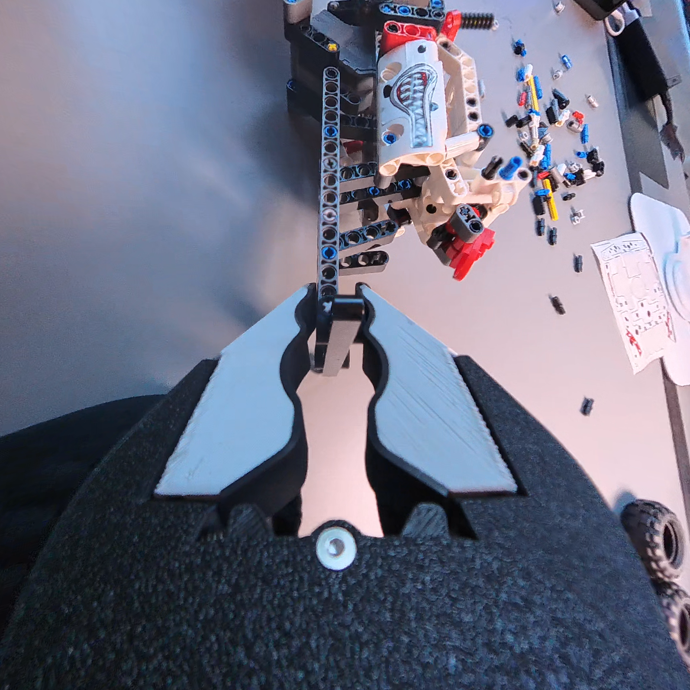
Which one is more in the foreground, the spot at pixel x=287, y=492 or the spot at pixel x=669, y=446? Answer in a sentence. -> I'd say the spot at pixel x=287, y=492.
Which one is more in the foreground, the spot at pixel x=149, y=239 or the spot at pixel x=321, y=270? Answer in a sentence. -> I'd say the spot at pixel x=321, y=270.
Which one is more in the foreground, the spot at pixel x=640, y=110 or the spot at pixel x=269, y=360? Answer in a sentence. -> I'd say the spot at pixel x=269, y=360.
